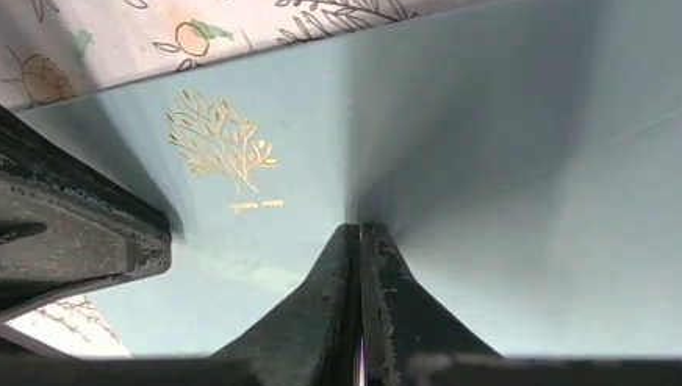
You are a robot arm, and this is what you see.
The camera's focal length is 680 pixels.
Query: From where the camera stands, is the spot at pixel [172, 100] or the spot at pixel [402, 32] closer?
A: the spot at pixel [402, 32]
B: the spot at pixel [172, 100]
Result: A
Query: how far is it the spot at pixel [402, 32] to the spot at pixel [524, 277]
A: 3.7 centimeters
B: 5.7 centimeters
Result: B
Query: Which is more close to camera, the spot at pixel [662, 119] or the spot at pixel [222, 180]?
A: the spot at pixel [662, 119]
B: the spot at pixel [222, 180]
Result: A
